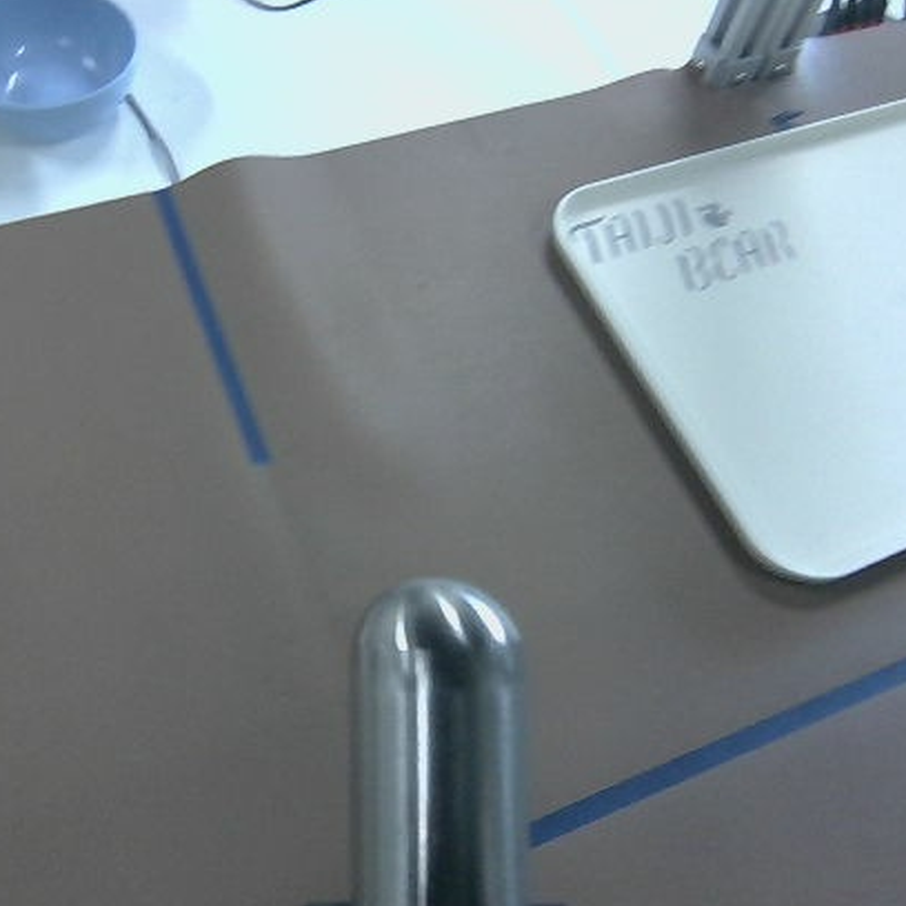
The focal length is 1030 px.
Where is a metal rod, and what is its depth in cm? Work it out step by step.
Pixel: (440, 791)
Opposite edges: (354, 760), (522, 760)
Span in the image = 522 − 354 = 168 px
Actual span ≈ 2.4 cm
Distance = focal length × actual span ÷ span in the image = 1030 × 2.4 ÷ 168 = 14.7 cm
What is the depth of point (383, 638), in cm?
14.9
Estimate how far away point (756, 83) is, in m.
0.697
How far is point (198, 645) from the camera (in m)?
0.459
